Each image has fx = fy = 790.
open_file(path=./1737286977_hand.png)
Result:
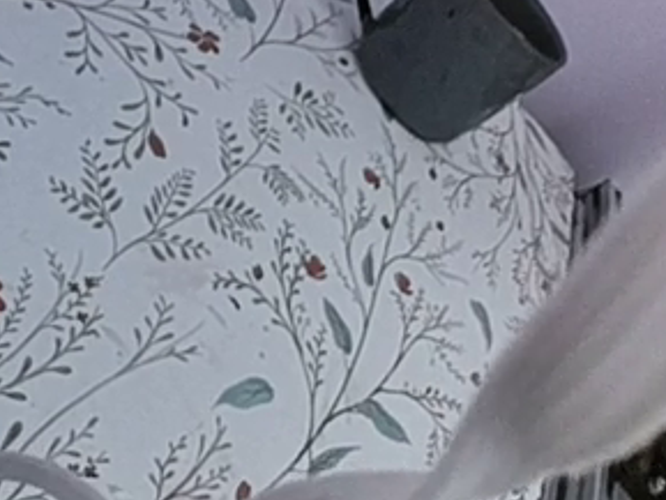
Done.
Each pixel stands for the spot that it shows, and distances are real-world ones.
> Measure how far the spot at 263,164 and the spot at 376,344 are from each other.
8.7 cm
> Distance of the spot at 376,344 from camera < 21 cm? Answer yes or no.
no
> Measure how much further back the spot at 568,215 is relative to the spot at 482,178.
7.4 cm
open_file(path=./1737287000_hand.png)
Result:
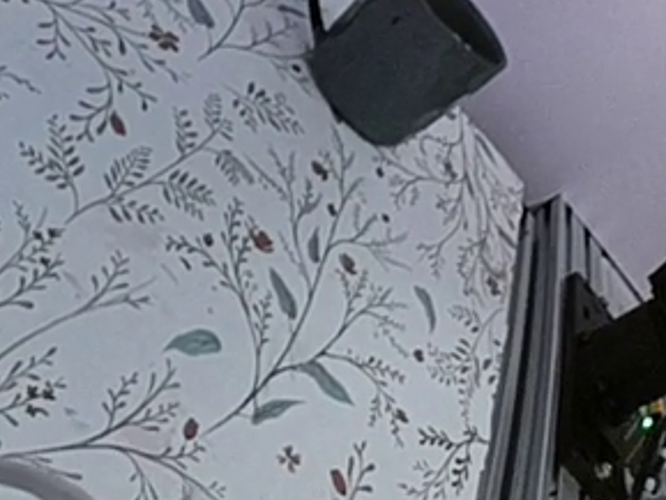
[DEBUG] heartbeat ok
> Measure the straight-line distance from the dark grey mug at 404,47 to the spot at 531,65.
26.0 cm
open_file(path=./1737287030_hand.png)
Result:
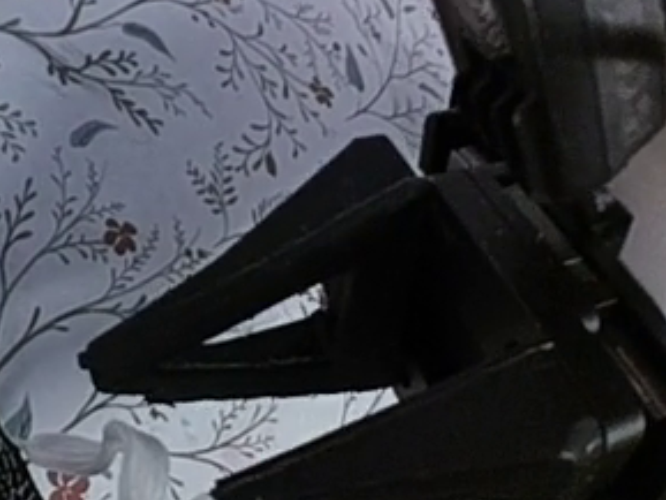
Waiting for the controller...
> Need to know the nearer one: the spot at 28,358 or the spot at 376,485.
the spot at 376,485
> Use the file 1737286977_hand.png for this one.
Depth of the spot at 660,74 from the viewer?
59.9 cm
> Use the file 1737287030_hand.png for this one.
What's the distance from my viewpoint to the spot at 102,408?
22.5 cm
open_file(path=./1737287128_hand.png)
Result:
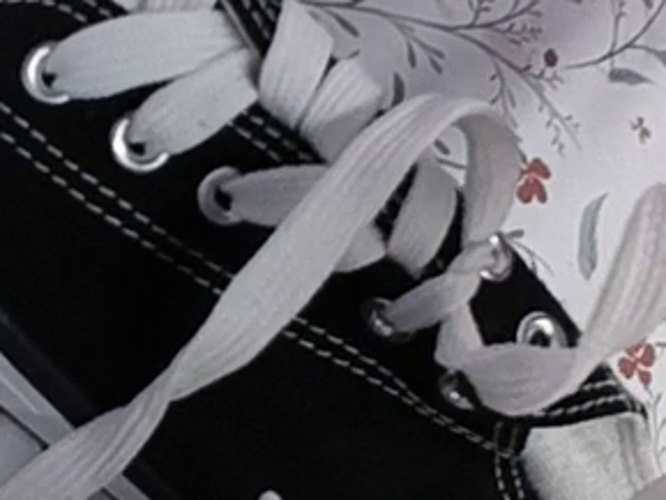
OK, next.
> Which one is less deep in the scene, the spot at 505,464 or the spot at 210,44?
the spot at 210,44
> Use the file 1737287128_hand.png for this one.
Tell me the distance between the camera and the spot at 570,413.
12.4 cm
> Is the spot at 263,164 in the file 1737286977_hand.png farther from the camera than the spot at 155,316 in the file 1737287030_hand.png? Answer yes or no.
yes
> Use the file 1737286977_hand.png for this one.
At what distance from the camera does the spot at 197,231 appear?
27.9 cm
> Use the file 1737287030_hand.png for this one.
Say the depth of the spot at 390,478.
12.1 cm
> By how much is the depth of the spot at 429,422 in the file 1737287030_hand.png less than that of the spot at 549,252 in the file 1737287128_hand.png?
8.6 cm
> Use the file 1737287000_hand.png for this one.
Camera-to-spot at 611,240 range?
71.0 cm
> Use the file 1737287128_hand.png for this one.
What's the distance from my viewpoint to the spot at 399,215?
11.7 cm
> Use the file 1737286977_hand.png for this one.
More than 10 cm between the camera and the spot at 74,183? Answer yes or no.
yes
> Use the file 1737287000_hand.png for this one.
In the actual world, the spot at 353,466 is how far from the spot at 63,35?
21.7 cm
